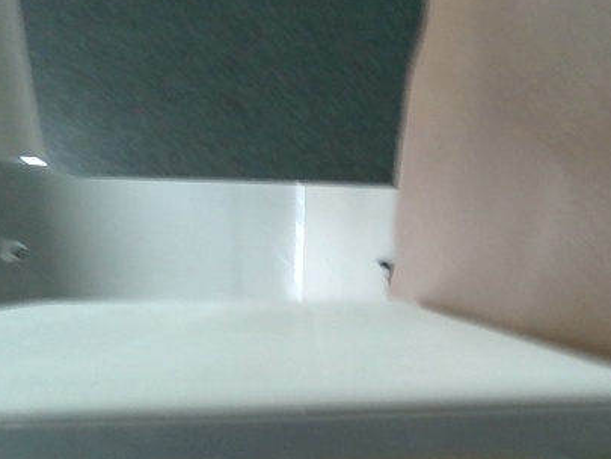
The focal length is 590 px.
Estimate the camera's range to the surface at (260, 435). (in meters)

Depth: 0.099 m.

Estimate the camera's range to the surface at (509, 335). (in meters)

Depth: 0.204 m.

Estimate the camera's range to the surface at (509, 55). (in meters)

Depth: 0.267 m.

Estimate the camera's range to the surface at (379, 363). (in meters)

Depth: 0.140 m.

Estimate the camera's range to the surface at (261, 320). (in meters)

Depth: 0.259 m.

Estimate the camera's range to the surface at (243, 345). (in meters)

Depth: 0.183 m.

